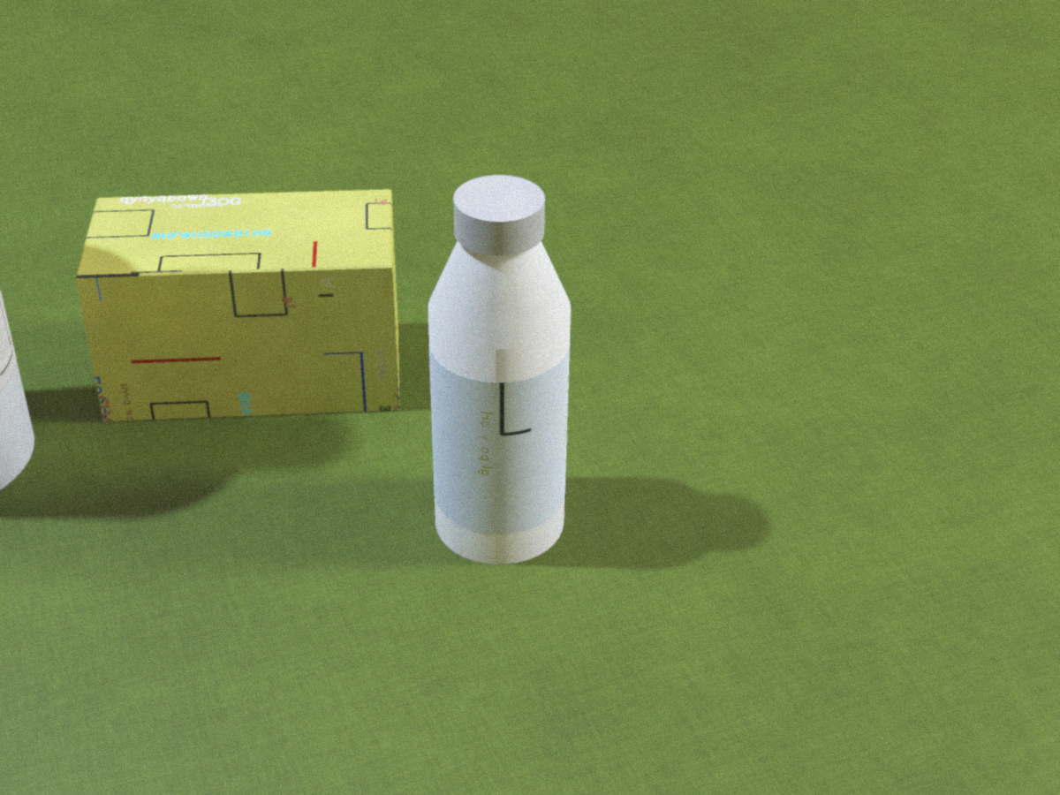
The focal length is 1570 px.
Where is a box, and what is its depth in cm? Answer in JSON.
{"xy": [241, 305], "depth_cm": 61.9}
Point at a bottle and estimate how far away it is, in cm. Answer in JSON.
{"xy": [499, 378], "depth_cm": 53.2}
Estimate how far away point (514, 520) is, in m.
0.572
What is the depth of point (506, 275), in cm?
51.8
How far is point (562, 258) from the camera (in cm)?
75.2
